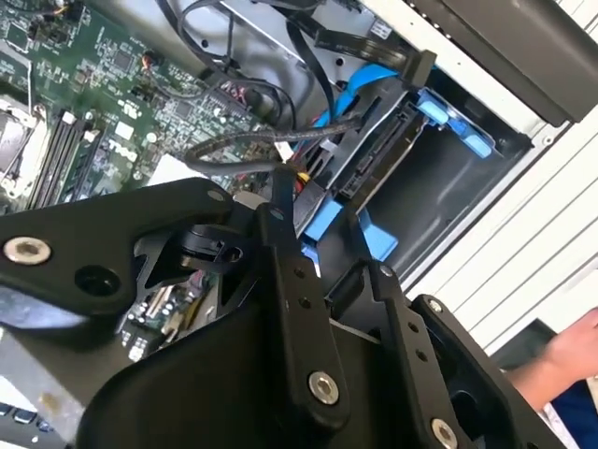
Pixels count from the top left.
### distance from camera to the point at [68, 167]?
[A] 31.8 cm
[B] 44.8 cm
A

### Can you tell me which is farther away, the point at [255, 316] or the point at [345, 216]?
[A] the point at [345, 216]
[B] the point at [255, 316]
A

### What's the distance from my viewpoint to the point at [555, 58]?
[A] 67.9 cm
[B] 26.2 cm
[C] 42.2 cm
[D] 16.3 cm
D

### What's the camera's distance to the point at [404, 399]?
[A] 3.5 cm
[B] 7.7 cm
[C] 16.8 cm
B

